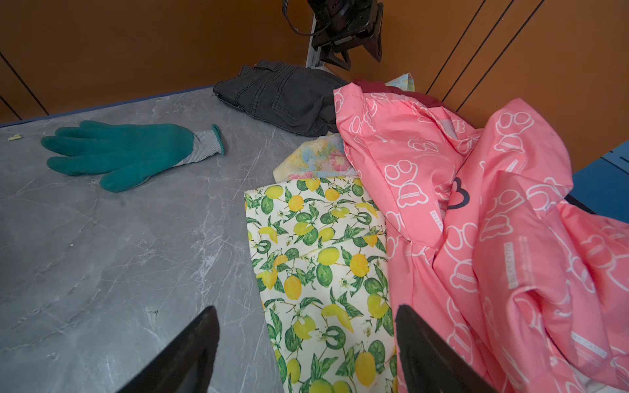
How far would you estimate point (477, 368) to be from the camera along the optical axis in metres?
0.200

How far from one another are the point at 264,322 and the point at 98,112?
17.07 inches

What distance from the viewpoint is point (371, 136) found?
349 mm

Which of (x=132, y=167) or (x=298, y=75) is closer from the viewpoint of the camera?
(x=132, y=167)

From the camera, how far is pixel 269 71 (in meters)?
0.476

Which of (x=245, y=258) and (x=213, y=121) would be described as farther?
(x=213, y=121)

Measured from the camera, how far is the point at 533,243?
168mm

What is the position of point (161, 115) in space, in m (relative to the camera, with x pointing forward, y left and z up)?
(0.401, 0.265, 0.128)

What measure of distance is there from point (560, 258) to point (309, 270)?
0.204m

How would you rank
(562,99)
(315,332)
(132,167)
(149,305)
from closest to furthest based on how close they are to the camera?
(315,332)
(149,305)
(132,167)
(562,99)

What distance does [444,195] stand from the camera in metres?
0.258

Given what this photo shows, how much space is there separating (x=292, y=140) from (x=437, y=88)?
32.8 centimetres

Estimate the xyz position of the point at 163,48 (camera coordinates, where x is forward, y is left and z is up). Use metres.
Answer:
(0.445, 0.290, 0.269)

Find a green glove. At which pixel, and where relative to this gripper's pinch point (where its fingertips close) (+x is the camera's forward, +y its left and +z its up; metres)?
[125,153], offset (0.224, 0.262, 0.101)

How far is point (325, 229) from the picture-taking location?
0.271m

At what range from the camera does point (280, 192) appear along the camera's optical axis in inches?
12.13

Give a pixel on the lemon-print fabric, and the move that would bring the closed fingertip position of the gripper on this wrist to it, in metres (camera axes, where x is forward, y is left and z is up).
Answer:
(323, 254), offset (0.156, -0.019, -0.018)

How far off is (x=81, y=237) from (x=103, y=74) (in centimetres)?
32.3

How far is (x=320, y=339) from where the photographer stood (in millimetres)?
208
